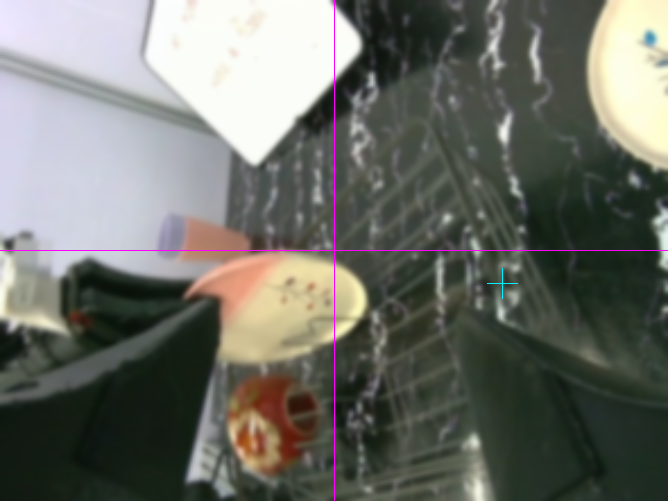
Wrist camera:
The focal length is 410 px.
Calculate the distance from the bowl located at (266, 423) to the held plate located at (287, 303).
about 131 mm

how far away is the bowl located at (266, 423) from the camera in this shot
about 439 mm

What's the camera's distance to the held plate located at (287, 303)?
about 449 mm

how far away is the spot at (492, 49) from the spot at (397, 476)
about 446 mm

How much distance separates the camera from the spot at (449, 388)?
about 388 mm

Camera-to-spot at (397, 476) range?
about 425 mm

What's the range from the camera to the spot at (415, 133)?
about 476 mm

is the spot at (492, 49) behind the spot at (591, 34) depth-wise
yes

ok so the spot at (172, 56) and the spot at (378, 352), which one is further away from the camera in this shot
the spot at (172, 56)

